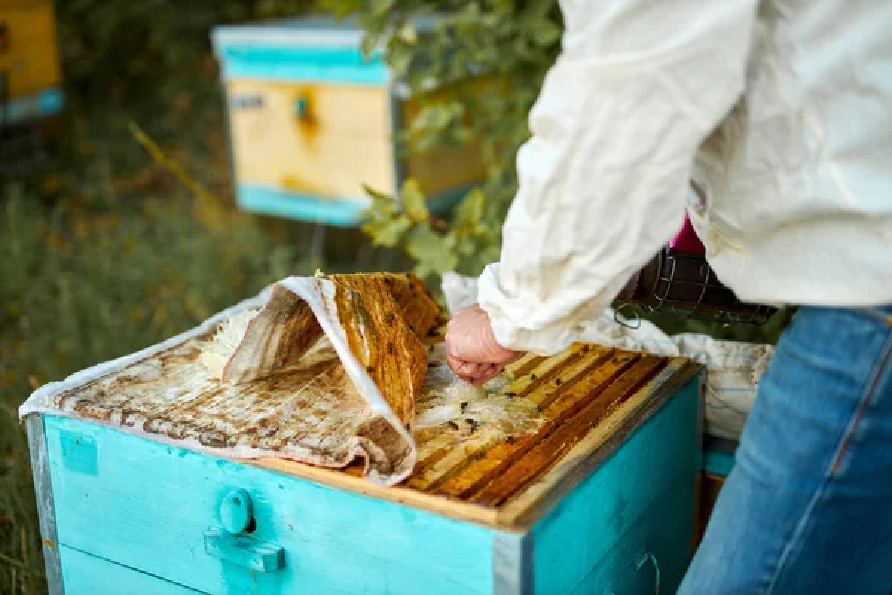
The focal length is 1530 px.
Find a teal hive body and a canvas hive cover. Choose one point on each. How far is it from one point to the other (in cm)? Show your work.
Teal hive body: at (362, 522), depth ~ 143.7 cm
Canvas hive cover: at (281, 378), depth ~ 162.0 cm
Difference across the image ~ 15.7 cm
Depth difference = 162.0 - 143.7 = 18.3 cm
Straight-line distance = sqrt(difference across the image**2 + depth difference**2) = sqrt(15.7**2 + 18.3**2) = 24.1 cm
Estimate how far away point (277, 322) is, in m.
1.561
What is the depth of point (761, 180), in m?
1.360
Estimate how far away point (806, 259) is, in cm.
136.5
